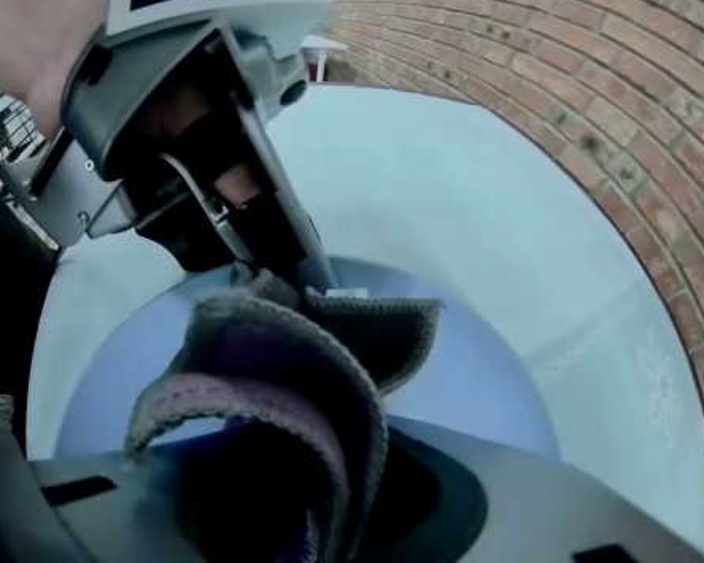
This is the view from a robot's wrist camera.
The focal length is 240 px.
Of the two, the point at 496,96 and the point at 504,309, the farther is the point at 496,96.
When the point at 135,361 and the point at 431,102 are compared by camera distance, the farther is the point at 431,102.
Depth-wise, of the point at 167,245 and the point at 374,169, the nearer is the point at 167,245.
